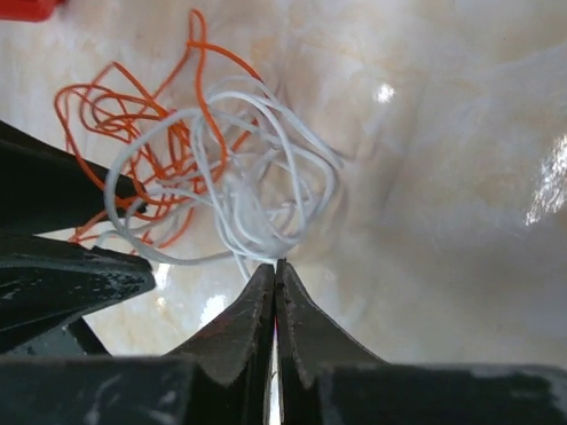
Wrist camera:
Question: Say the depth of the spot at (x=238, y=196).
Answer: The depth is 192 millimetres.

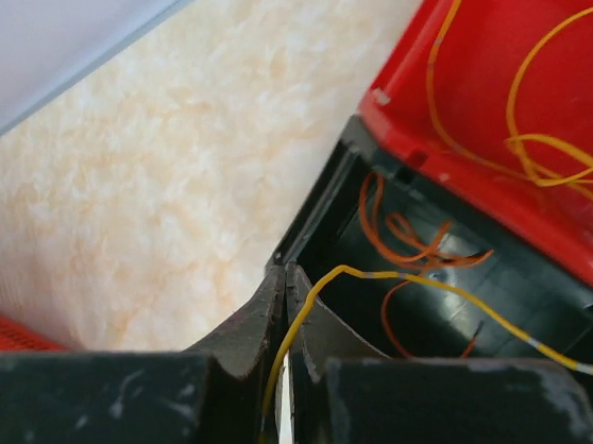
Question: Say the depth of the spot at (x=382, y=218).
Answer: The depth is 265 millimetres.

